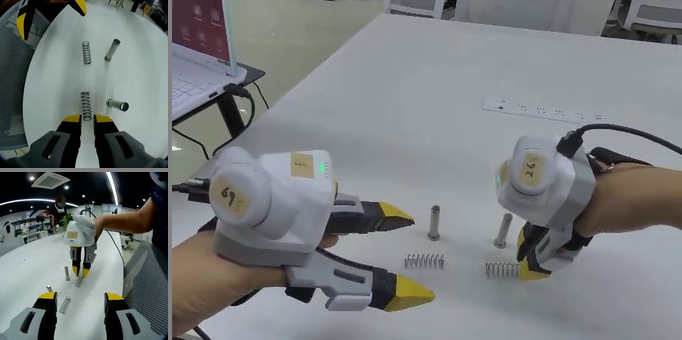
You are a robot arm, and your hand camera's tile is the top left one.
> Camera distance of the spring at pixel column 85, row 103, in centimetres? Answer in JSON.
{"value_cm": 13.0}
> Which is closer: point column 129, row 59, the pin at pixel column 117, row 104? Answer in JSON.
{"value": "pin at pixel column 117, row 104"}
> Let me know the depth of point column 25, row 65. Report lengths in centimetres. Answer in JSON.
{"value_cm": 17.1}
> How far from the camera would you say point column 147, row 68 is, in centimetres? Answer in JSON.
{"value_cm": 14.3}
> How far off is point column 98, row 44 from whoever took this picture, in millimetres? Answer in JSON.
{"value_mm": 154}
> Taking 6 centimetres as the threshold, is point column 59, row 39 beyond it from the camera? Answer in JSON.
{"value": true}
